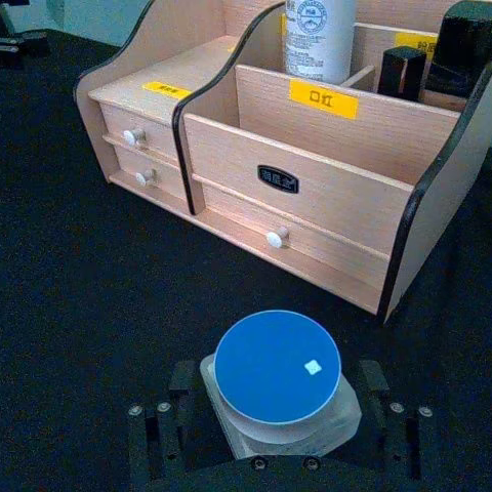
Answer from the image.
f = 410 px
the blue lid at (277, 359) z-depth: 17.0 cm.
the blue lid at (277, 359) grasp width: 5.2 cm.
